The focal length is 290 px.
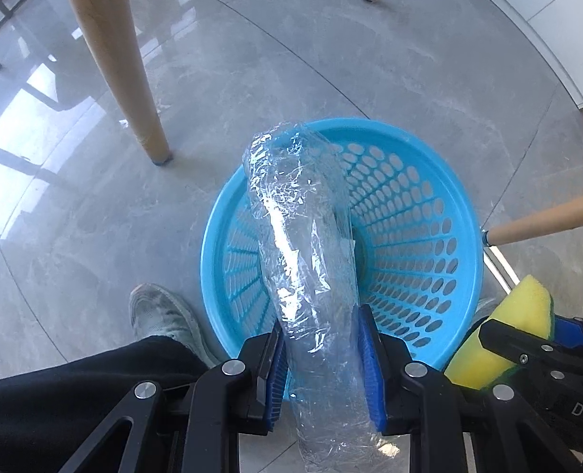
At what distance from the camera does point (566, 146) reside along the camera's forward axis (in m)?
0.586

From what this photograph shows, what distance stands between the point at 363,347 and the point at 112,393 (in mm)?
242

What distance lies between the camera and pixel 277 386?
0.081 m

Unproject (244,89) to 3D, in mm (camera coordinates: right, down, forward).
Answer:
(-95, -282, 506)

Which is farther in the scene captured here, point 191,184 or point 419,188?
point 191,184

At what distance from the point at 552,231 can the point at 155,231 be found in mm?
666

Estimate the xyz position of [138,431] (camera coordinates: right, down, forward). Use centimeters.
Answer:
(-3.7, 4.5, 5.0)

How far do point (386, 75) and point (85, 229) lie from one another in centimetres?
68.4

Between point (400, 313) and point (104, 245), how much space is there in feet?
1.667

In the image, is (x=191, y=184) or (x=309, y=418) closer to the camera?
(x=309, y=418)

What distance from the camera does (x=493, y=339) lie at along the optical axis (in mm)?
126

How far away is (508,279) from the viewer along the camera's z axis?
0.528 metres

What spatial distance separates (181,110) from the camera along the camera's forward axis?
49.3 centimetres

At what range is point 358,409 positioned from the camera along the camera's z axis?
0.320ft

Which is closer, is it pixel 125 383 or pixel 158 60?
pixel 125 383

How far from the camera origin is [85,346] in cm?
44.2

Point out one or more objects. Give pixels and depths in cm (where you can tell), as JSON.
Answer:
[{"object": "shoe", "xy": [163, 315], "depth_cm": 41.0}, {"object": "crumpled clear plastic bottle", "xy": [308, 263]}, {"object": "grey tiled floor", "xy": [272, 63], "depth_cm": 51.6}]

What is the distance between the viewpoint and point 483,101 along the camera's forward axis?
0.558 meters
